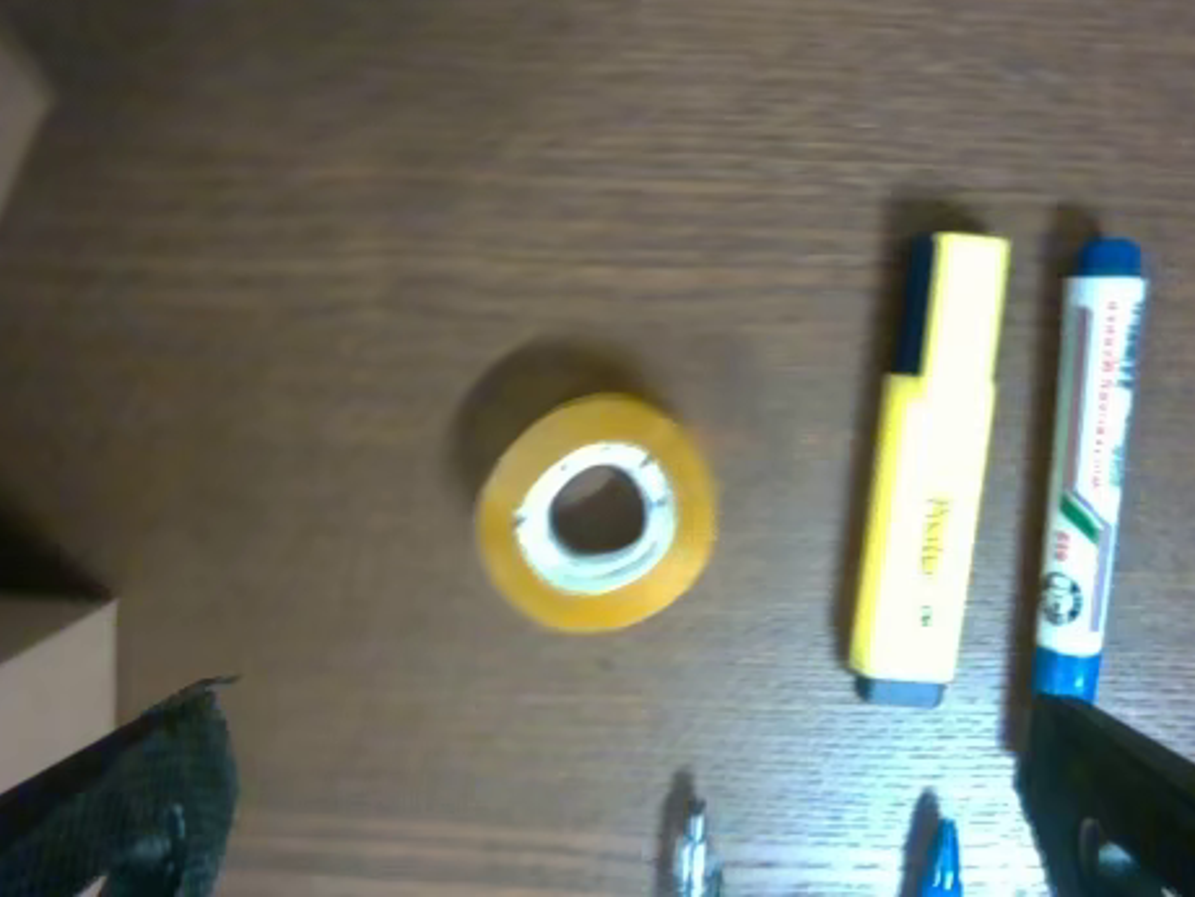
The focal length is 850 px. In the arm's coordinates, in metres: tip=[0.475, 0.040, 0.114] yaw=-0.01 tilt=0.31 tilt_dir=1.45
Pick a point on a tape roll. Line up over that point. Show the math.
Tape roll: at (585, 594)
Spot straight below the gripper: (620, 503)
Gap right in the image ≈ -0.009 m
Gap up in the image ≈ -0.018 m
Image right, in the arm's axes = (cos(yaw), sin(yaw)) = (cos(-0.01), sin(-0.01)) = (1.000, -0.010)
Image up, in the arm's axes = (-sin(yaw), cos(yaw)) = (0.010, 1.000)
Move = gap right * image right + gap up * image up = -0.009 * (1.000, -0.010) + (-0.018) * (0.010, 1.000) = (-0.009, -0.018) m
Target = tip + move = (0.475, 0.040) + (-0.009, -0.018) = (0.466, 0.022) m
Distance to move = sqrt((-0.009)^2 + (-0.018)^2) = 0.02012 m
Lined up before moving (within 0.02 m)? 0.02012 >= 0.02, so no
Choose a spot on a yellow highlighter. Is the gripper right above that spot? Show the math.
Yellow highlighter: at (939, 386)
Spot straight below the gripper: (620, 503)
Gap right in the image ≈ 0.075 m
Gap up in the image ≈ 0.031 m
Image right, in the arm's axes = (cos(yaw), sin(yaw)) = (cos(-0.01), sin(-0.01)) = (1.000, -0.010)
Image up, in the arm's axes = (-sin(yaw), cos(yaw)) = (0.010, 1.000)
Move = gap right * image right + gap up * image up = 0.075 * (1.000, -0.010) + 0.031 * (0.010, 1.000) = (0.075, 0.030) m
Target = tip + move = (0.475, 0.040) + (0.075, 0.030) = (0.550, 0.070) m
Distance to move = sqrt(0.075^2 + 0.030^2) = 0.081 m
Lined up (within 0.02 m)? 0.081 >= 0.02, so no
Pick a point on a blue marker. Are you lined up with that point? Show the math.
Blue marker: at (1105, 289)
Spot straight below the gripper: (620, 503)
Gap right in the image ≈ 0.114 m
Gap up in the image ≈ 0.054 m
Image right, in the arm's axes = (cos(yaw), sin(yaw)) = (cos(-0.01), sin(-0.01)) = (1.000, -0.010)
Image up, in the arm's axes = (-sin(yaw), cos(yaw)) = (0.010, 1.000)
Move = gap right * image right + gap up * image up = 0.114 * (1.000, -0.010) + 0.054 * (0.010, 1.000) = (0.115, 0.053) m
Target = tip + move = (0.475, 0.040) + (0.115, 0.053) = (0.590, 0.093) m
Distance to move = sqrt(0.115^2 + 0.053^2) = 0.127 m
Lined up (within 0.02 m)? 0.127 >= 0.02, so no
